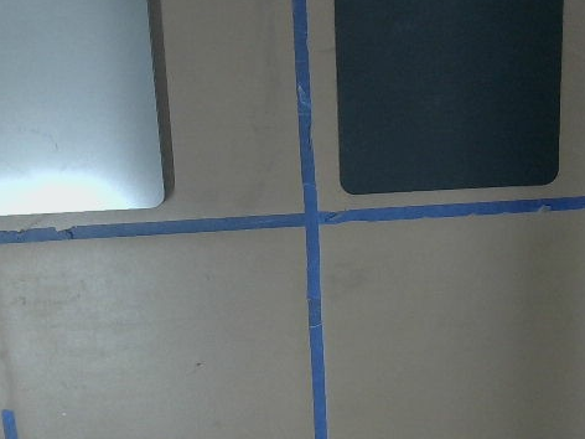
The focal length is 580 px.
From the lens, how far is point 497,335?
0.453 m

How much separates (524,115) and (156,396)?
35.3cm

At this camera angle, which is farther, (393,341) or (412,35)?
(393,341)

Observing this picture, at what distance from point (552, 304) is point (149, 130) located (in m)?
0.335

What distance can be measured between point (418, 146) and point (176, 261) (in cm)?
20.0

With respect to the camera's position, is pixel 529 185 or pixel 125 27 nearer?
pixel 125 27

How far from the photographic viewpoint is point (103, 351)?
0.445 metres

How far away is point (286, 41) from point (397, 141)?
4.21 inches

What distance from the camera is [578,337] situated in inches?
17.92

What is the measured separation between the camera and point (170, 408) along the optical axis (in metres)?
0.453

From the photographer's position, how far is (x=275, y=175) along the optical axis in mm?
429

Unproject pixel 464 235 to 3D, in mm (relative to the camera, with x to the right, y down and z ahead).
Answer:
(131, 12, 440)

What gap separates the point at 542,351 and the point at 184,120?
13.06 inches

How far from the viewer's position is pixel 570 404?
463 millimetres

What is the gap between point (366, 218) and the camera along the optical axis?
0.436 metres

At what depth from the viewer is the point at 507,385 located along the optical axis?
459 millimetres

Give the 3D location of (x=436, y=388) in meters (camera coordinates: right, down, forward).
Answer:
(0.116, 0.136, 0.457)

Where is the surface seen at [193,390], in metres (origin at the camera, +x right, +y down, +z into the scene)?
(-0.078, 0.135, 0.451)

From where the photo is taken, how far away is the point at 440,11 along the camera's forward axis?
0.415m

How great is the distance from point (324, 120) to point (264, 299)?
142 mm

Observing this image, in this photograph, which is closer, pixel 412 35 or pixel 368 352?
pixel 412 35
